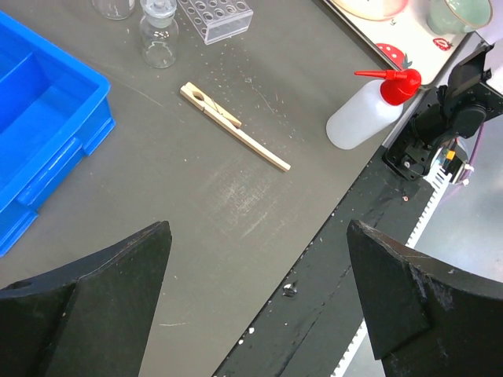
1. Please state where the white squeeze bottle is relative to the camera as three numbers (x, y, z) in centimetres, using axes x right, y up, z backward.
(14.5, 10.0, -36.8)
